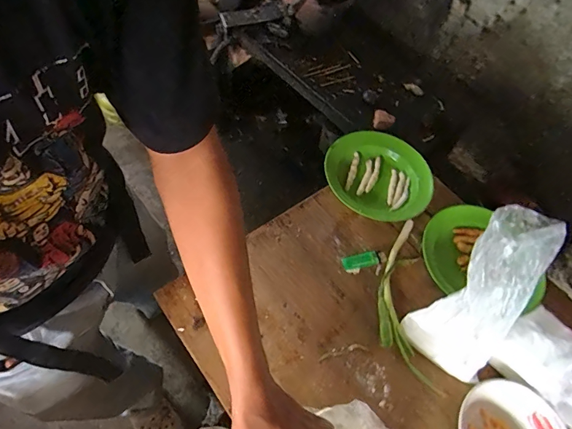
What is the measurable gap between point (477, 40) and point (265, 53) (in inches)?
31.39

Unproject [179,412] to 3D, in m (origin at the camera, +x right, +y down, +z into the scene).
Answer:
(-0.328, 0.606, 1.180)

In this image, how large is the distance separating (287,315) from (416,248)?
0.271 meters

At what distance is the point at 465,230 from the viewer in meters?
0.752

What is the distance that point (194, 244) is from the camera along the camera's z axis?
404 millimetres

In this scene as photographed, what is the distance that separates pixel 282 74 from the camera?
4.742 ft

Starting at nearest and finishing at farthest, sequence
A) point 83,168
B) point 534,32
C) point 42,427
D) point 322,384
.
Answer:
point 83,168 < point 322,384 < point 42,427 < point 534,32

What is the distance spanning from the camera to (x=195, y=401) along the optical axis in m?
1.221

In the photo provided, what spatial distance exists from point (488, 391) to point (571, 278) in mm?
1020

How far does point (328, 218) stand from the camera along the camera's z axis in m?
0.742

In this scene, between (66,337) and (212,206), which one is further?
(66,337)

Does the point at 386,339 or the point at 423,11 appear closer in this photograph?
the point at 386,339

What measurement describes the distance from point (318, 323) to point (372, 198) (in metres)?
0.273

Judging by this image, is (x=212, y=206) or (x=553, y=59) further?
(x=553, y=59)

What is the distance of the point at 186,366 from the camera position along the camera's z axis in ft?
4.182

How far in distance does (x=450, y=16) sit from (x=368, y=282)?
4.238ft

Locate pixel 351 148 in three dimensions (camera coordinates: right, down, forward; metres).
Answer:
(0.137, -0.139, 0.826)

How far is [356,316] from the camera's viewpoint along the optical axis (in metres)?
0.651

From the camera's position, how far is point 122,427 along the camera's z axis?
1175 millimetres

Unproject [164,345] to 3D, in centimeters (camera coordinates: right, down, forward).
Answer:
(-40.2, 43.3, 127.4)

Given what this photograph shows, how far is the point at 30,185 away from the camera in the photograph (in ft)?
0.865

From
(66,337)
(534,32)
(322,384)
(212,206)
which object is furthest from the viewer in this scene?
(534,32)

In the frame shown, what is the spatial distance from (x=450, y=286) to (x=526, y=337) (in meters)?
0.126
